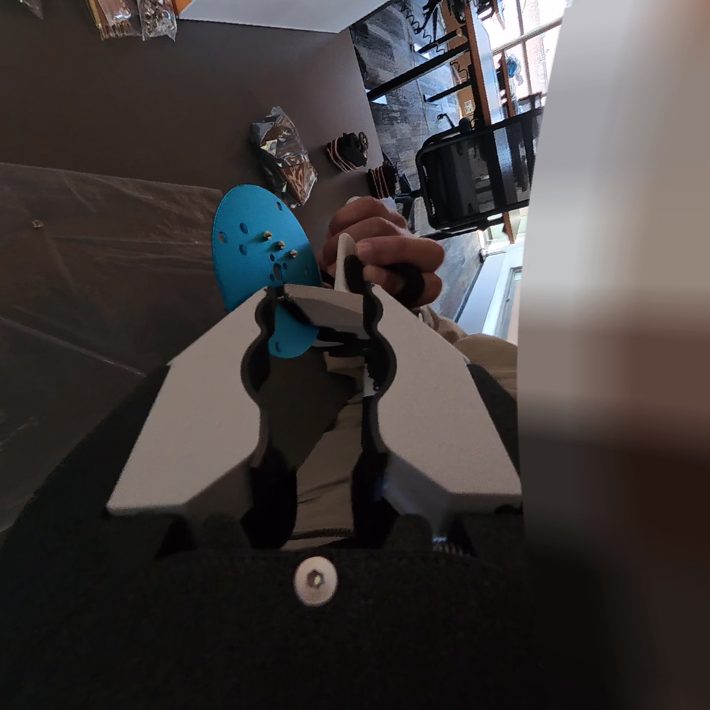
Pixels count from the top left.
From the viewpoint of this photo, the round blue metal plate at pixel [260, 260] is 15.2cm away.
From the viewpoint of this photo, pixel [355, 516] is 31.8cm away.
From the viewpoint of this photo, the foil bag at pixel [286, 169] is 33.4cm away.
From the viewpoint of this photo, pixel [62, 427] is 19.1cm away.
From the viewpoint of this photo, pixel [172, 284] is 25.1cm away.
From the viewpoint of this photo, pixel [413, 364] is 9.6cm away.
